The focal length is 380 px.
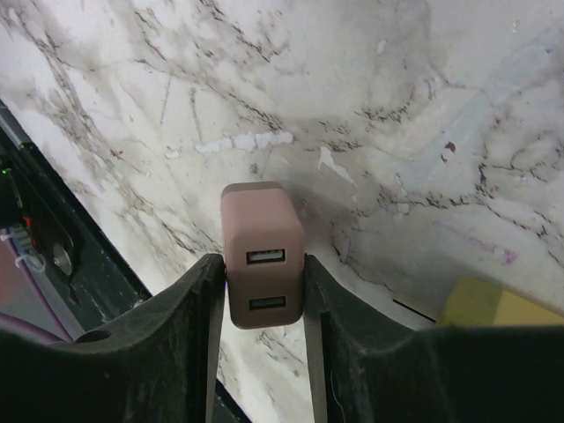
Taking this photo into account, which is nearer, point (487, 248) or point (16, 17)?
point (487, 248)

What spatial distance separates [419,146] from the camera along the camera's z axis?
12.7 cm

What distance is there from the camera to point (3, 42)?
0.29 m

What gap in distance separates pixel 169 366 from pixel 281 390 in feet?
0.52

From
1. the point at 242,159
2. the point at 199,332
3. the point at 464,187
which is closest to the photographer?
the point at 199,332

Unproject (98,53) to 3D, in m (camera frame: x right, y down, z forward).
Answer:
(-0.107, -0.092, 0.220)

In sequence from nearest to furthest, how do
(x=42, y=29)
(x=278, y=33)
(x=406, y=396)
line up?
(x=406, y=396), (x=278, y=33), (x=42, y=29)

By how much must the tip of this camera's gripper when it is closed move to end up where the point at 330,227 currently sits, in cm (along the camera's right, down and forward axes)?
(2.8, -1.3, 1.0)

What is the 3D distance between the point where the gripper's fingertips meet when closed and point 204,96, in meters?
0.09

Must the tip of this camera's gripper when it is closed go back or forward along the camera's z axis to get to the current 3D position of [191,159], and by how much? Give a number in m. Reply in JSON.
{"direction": "forward", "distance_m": 0.050}

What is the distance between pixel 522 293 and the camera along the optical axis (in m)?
0.12

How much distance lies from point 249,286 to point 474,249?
0.08 meters

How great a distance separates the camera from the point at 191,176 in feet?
0.67

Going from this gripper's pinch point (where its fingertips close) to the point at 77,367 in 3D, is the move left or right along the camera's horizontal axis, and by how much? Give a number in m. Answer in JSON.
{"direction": "left", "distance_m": 0.016}

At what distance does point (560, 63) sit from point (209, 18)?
0.424 ft

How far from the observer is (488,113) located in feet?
0.37

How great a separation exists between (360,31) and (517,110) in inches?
2.14

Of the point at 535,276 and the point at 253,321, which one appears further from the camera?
the point at 253,321

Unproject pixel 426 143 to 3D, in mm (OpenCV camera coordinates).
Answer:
(47, -22, 125)

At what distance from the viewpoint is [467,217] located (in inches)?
4.91

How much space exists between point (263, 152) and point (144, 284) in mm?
159

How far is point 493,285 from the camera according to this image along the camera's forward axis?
4.89 inches

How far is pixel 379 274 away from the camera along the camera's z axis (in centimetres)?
15.2

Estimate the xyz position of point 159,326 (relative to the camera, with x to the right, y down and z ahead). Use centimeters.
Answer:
(-2.5, 2.3, 7.7)

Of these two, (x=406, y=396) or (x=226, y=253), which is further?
(x=226, y=253)

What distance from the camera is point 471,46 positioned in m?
0.11

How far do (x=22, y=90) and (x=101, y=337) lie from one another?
31.0 centimetres
